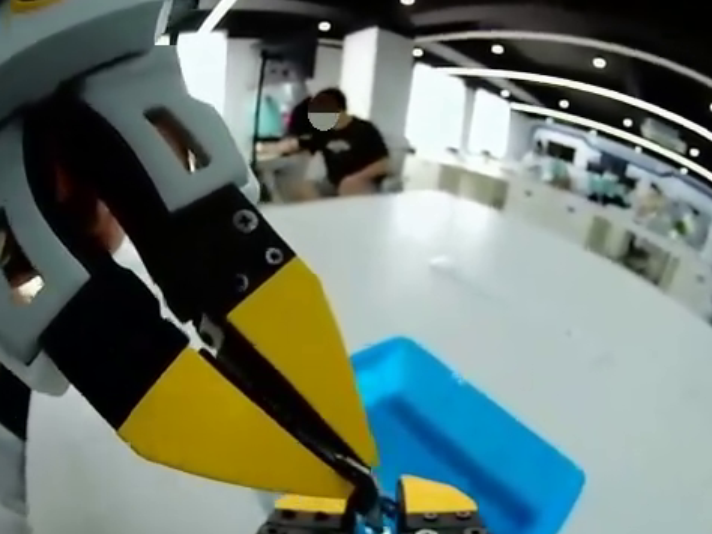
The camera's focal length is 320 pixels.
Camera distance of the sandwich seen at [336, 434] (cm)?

Not visible.

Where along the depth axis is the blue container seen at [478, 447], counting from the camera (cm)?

18.4

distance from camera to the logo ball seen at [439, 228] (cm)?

Logo ball not found.

